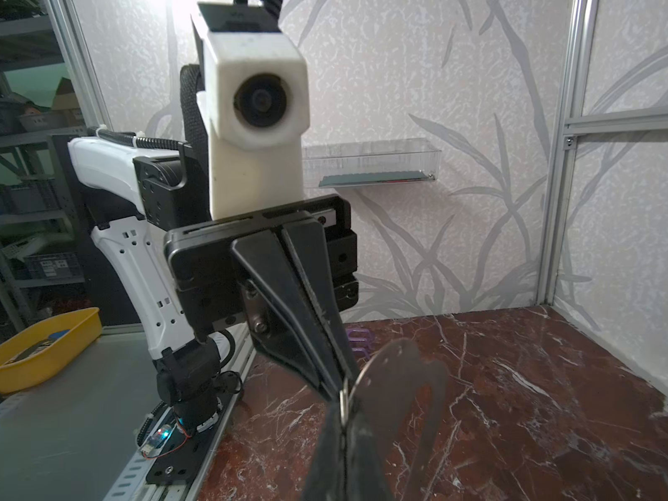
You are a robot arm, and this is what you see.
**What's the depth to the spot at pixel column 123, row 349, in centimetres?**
72.4 cm, roughly.

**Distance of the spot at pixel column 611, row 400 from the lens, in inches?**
17.0 in, roughly.

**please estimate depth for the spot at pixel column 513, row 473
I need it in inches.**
Roughly 14.0 in from the viewpoint.

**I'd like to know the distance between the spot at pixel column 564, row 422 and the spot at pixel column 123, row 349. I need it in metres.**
About 0.928 m apart.

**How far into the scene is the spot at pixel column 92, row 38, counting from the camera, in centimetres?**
Depth: 60.9 cm.

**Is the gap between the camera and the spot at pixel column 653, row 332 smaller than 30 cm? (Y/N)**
N

